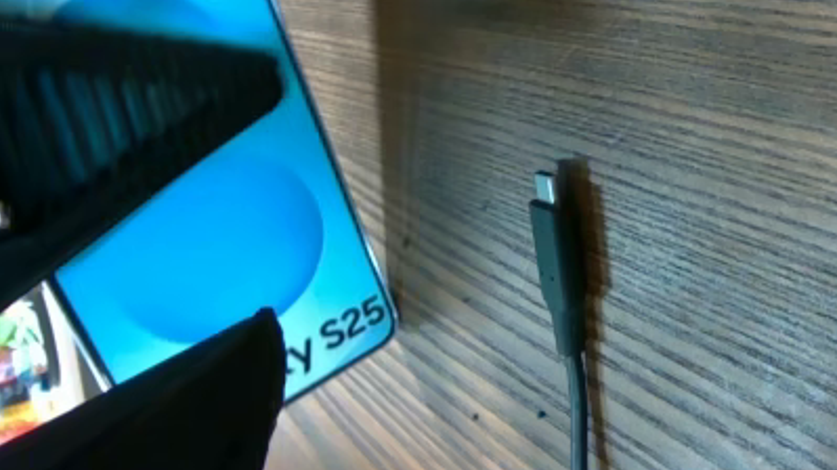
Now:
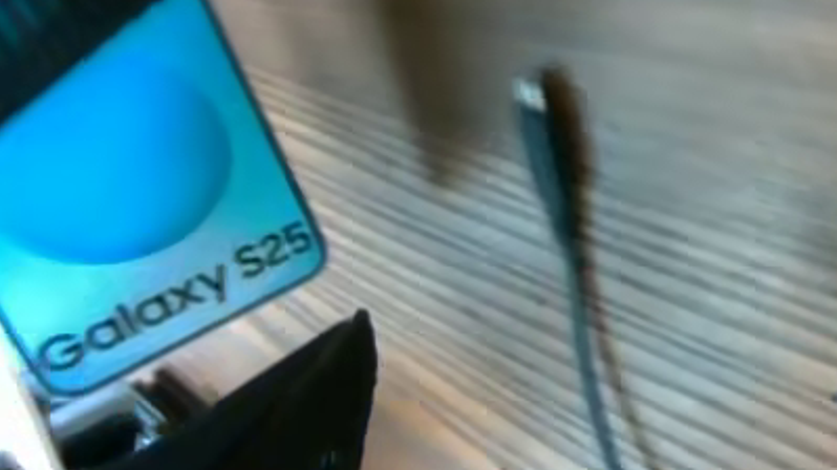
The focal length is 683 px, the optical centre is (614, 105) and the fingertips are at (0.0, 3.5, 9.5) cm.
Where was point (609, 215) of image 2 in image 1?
[619, 330]
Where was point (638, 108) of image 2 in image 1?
[656, 213]
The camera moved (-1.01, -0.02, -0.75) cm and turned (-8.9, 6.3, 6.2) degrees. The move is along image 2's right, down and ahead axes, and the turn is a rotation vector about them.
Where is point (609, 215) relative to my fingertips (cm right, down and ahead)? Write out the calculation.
Match in image 1: (619, 330)
Lens distortion: small
Corrected for the turn = (619, 330) rotated by (8.9, -6.3, -6.2) degrees = (563, 220)
Shift in x = 563 − 609 = -46 px
Pixels from centre = 563 − 614 = -51 px
Depth = (focal length × move right − pixels from centre × move ahead) ÷ shift = (683 × (-1.01) − (-51) × (-0.75)) ÷ (-46) = (-689.83 − 38.25) ÷ (-46) = -728.08 ÷ (-46) = 15.8 cm
Right of the camera = (x − centre x) × depth ÷ focal length = (609 − 614) × 15.8 ÷ 683 = -0.1 cm
Down from the camera = (y − centre y) × depth ÷ focal length = (215 − 105) × 15.8 ÷ 683 = 2.5 cm
From the fingertips = (right, down, depth) − fingertips = (-0.1, 2.5, 15.8) − (0.0, 3.5, 9.5) = (-0.1, -1.0, 6.3) cm
Between the fingers? no
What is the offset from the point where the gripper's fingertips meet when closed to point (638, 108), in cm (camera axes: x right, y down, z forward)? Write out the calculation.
Match in image 1: (656, 213)
Lens distortion: small
Corrected for the turn = (656, 213) rotated by (8.9, -6.3, -6.2) degrees = (586, 105)
Shift in x = 586 − 638 = -52 px
Pixels from centre = 586 − 614 = -28 px
Depth = (focal length × move right − pixels from centre × move ahead) ÷ shift = (683 × (-1.01) − (-28) × (-0.75)) ÷ (-52) = (-689.83 − 21) ÷ (-52) = -710.83 ÷ (-52) = 13.7 cm
Right of the camera = (x − centre x) × depth ÷ focal length = (638 − 614) × 13.7 ÷ 683 = 0.5 cm
Down from the camera = (y − centre y) × depth ÷ focal length = (108 − 105) × 13.7 ÷ 683 = 0.1 cm
From the fingertips = (right, down, depth) − fingertips = (0.5, 0.1, 13.7) − (0.0, 3.5, 9.5) = (0.5, -3.4, 4.2) cm
Between the fingers? no
